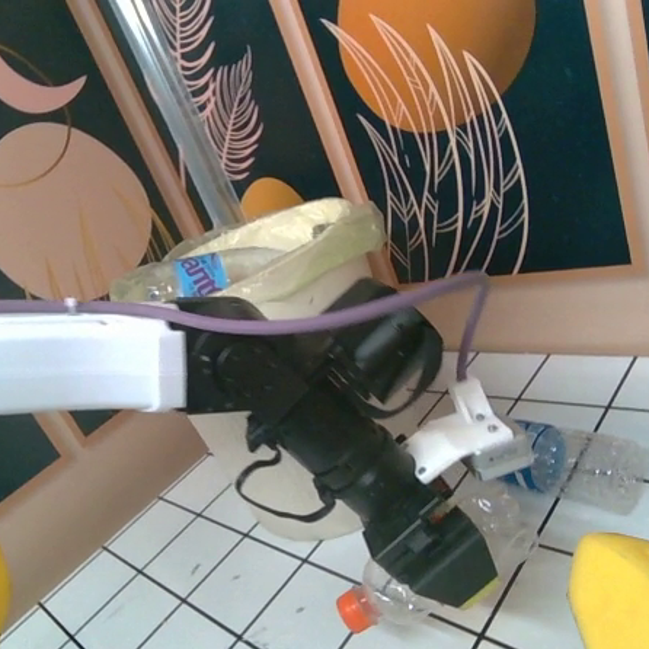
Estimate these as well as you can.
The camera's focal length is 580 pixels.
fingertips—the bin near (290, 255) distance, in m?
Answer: 0.403 meters
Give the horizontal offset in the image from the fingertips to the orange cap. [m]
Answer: 0.056 meters right
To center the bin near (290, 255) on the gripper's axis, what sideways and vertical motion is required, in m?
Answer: 0.009 meters right, 0.067 meters down
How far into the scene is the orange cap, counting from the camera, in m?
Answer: 0.432 meters
